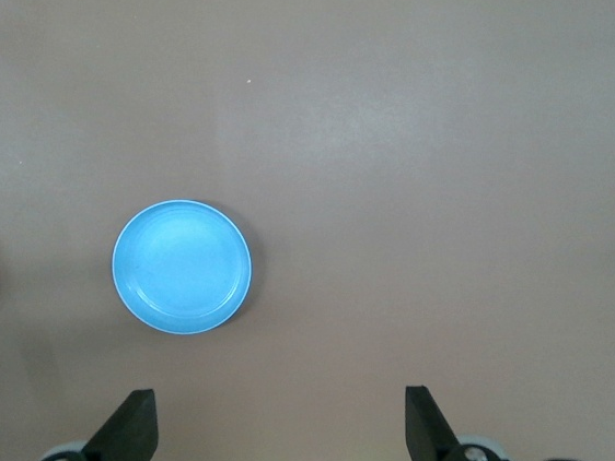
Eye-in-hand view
Operator: Point to the plate, then give the depth in cm.
Robot: column 182, row 264, 62 cm
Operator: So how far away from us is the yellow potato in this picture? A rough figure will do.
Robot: Not in the image
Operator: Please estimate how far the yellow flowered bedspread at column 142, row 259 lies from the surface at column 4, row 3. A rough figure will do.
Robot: Yellow flowered bedspread not visible
Operator: Length of the straight line joining the surface at column 328, row 365 and the surface at column 165, row 326? A rough figure will do.
Robot: About 26 cm
Operator: Find the distance between the surface at column 328, row 6 and the camera. A rough figure will do.
Robot: About 59 cm
